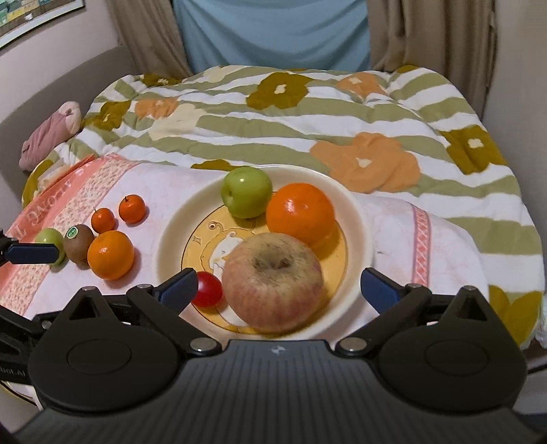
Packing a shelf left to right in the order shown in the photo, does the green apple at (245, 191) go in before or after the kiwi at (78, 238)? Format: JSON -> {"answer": "after"}
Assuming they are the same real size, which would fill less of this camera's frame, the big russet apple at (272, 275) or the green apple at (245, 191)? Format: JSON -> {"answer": "the green apple"}
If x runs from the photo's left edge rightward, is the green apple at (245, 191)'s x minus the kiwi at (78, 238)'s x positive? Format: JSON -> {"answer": "yes"}
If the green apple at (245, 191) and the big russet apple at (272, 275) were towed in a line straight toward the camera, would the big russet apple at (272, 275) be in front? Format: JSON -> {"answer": "yes"}
